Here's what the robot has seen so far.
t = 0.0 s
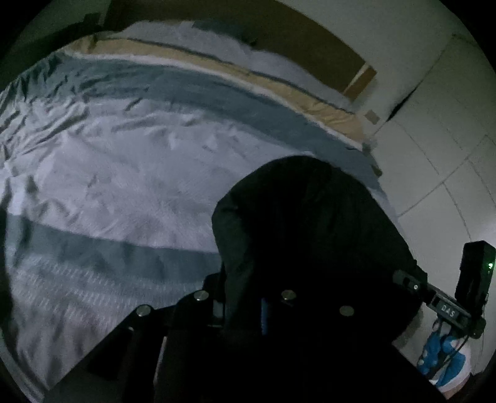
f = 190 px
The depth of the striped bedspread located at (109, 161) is 0.228 m.
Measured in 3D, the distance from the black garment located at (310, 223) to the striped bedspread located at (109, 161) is 0.287 m.
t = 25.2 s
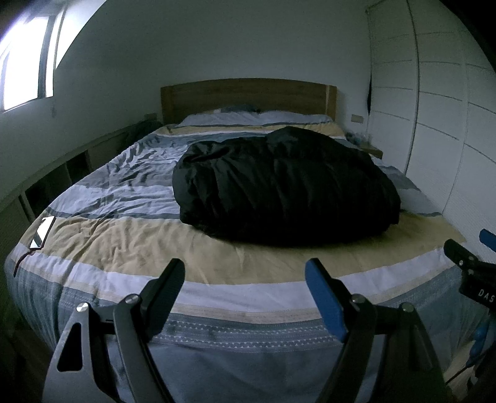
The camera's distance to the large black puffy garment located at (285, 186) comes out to 0.340 m.
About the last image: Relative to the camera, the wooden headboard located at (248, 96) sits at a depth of 1.691 m.
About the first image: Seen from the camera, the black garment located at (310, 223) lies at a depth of 0.176 m.
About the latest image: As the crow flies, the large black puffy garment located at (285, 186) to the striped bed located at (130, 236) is 0.374 m.
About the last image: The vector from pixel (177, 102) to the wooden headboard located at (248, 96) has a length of 0.766 m.
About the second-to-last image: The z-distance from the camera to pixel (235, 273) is 0.086 m.
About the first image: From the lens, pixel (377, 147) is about 1.370 m away.
